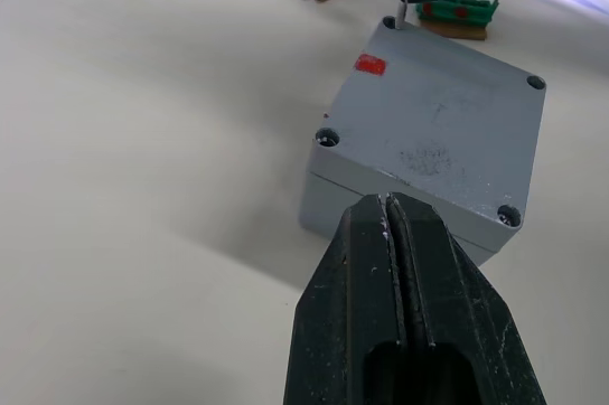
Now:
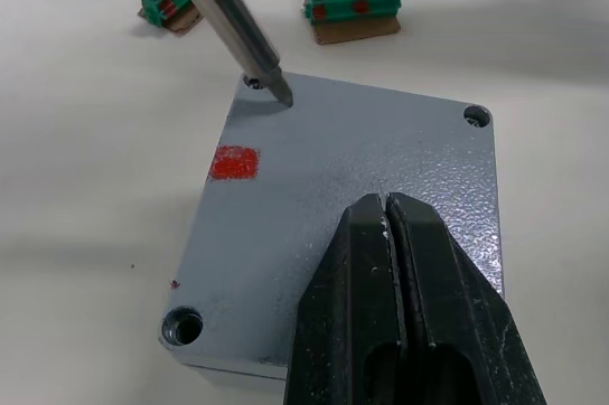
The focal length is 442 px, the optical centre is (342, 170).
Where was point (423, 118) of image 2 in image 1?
[496, 81]
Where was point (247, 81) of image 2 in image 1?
[386, 21]
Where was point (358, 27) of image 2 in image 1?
[455, 28]
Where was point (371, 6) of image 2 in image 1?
[468, 14]
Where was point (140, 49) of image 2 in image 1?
[289, 4]
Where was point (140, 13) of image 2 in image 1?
out of view
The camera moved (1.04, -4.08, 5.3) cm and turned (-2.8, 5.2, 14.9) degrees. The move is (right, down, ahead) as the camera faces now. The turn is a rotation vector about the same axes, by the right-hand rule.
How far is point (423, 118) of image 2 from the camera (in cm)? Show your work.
Match in image 1: (496, 81)
Lens distortion: small
Without the rotation = (496, 81) rotated by (2.8, -5.2, -14.9) degrees = (424, 30)
Parallax in y = 30 - 118 = -88 px
Pixels from centre = 30 - 170 = -140 px
Depth = (focal length × move down - pixels from centre × move ahead) / parallax = (442 × (-4.08) - (-140) × 5.3) / (-88) = (-1803.36 - (-742)) / (-88) = -1061.36 / (-88) = 12.1 cm
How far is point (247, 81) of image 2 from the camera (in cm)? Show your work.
Match in image 1: (386, 21)
Lens distortion: small
Without the rotation = (386, 21) rotated by (2.8, -5.2, -14.9) degrees = (303, -4)
Parallax in y = -4 - 81 = -85 px
Pixels from centre = -4 - 170 = -174 px
Depth = (focal length × move down - pixels from centre × move ahead) / parallax = (442 × (-4.08) - (-174) × 5.3) / (-85) = (-1803.36 - (-922.2)) / (-85) = -881.16 / (-85) = 10.4 cm
